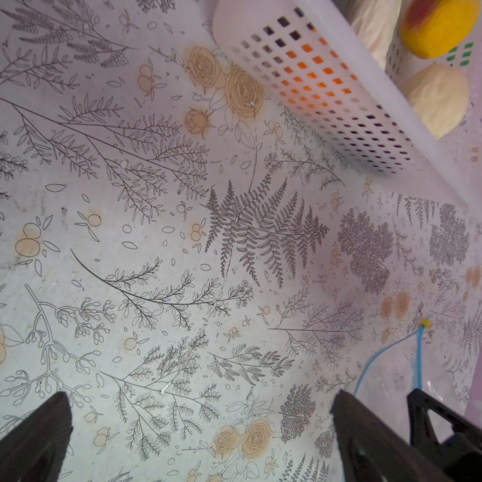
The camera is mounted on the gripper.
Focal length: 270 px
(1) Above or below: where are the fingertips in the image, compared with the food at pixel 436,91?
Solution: below
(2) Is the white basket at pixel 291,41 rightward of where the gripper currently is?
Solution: yes
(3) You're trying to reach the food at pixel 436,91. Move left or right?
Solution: right
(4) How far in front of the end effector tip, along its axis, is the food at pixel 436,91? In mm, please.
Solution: about 241 millimeters
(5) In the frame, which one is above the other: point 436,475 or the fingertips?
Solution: the fingertips
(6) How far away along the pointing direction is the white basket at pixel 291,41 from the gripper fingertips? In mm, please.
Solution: about 137 millimeters
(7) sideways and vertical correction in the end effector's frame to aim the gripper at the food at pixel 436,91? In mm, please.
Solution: right: 234 millimeters, then up: 102 millimeters
